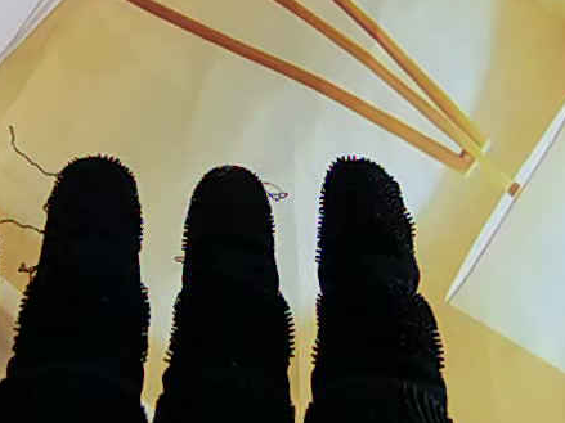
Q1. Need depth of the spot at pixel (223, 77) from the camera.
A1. around 22.9 inches

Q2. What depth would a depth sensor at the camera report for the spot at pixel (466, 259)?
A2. around 24.1 inches

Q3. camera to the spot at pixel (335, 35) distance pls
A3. around 24.2 inches

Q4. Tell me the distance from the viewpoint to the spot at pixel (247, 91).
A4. around 23.1 inches

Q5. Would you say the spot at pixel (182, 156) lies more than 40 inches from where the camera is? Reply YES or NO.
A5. NO

